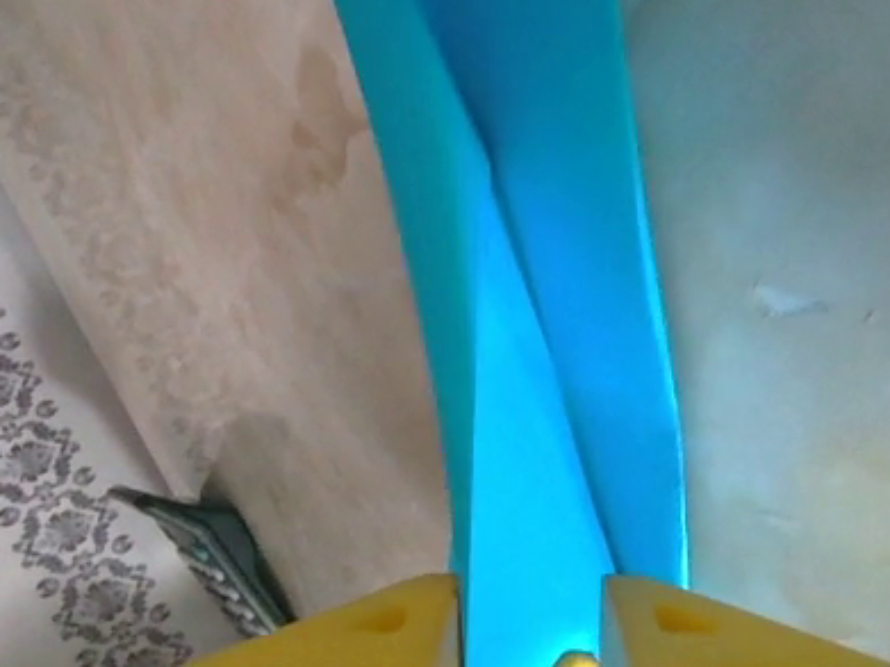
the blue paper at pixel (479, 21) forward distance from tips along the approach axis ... 3.2 inches.
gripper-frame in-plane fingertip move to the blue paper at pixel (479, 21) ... Left 0.3 inches; up 1.8 inches.
